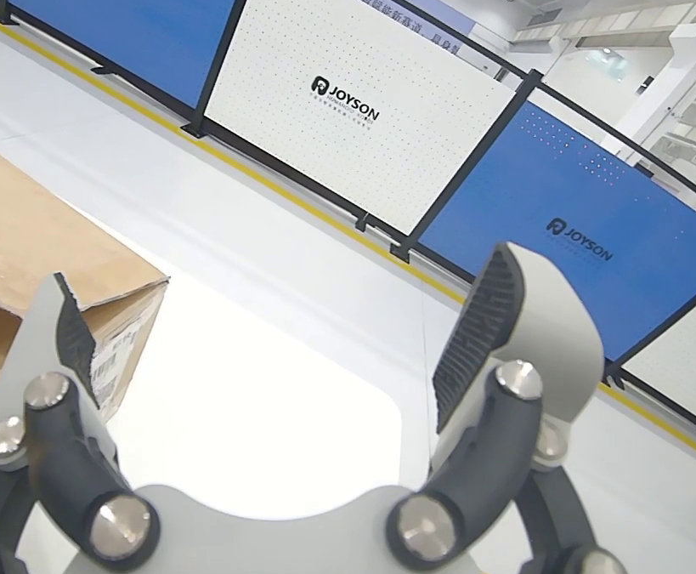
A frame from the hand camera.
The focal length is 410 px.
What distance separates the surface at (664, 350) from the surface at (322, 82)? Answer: 2.34m
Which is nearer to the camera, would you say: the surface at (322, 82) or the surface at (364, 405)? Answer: The surface at (364, 405)
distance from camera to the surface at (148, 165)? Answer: 1.76m
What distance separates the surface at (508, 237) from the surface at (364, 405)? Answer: 2.04m
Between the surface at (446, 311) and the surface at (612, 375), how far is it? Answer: 1.11m
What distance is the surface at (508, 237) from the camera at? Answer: 2.36m
